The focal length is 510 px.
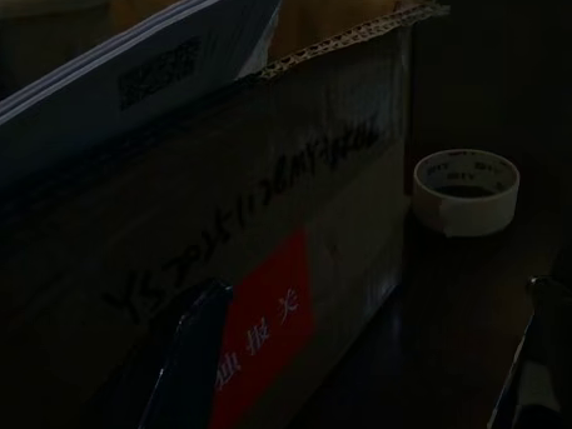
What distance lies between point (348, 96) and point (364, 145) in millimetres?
33

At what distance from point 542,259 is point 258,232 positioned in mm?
276

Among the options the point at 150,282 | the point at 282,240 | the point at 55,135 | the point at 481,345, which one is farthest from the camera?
the point at 481,345

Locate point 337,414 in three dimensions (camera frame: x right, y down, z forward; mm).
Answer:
(27, 107, 267)

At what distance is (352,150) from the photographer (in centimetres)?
23.1

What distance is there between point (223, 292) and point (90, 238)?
0.143 feet

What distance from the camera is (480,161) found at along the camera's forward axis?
17.22 inches

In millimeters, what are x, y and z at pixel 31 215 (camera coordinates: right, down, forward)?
(-52, 0, 109)

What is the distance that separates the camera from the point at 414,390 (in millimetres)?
274

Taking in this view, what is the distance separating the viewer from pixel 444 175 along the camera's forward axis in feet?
1.470

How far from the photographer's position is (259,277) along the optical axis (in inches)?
7.77

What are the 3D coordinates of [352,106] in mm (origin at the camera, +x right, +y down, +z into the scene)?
(29, -46, 219)

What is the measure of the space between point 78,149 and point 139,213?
0.031 meters

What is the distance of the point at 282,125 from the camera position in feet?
0.590

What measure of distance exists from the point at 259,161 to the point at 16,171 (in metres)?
0.089

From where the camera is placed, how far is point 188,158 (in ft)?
0.477

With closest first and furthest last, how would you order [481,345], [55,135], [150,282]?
[55,135]
[150,282]
[481,345]

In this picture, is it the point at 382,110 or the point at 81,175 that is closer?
the point at 81,175

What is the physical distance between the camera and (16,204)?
0.103 meters

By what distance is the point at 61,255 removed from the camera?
0.120 metres

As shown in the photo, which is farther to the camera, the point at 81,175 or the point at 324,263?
the point at 324,263

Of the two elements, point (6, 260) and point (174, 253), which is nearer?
point (6, 260)

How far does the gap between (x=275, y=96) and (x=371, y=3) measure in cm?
12.1
